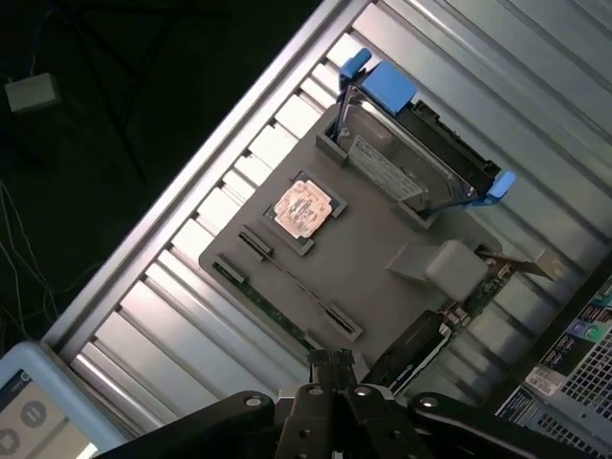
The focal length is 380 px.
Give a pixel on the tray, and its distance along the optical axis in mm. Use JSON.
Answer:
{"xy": [382, 229], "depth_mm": 357}

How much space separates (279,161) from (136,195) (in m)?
0.963

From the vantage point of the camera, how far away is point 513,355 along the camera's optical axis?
0.360 m

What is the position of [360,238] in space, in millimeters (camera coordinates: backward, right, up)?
(-357, 53, -4)

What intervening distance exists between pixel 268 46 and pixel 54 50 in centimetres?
70.5

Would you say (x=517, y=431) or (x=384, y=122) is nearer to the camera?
(x=517, y=431)

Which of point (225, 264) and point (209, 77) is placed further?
point (209, 77)

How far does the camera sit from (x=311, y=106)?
0.368m

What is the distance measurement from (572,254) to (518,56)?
200 mm

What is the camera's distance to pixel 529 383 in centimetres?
33.4

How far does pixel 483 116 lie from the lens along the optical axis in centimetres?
36.5

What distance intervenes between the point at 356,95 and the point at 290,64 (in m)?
0.178

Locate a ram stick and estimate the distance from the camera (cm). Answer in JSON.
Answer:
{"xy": [302, 286], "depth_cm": 33.1}

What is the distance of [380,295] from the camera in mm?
355

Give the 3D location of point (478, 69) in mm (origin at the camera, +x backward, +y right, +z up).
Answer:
(-366, 170, 162)

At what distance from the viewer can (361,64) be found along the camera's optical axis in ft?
0.678

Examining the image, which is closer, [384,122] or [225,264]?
[384,122]

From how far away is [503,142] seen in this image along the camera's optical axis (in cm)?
36.5

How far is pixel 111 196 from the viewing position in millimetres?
1189
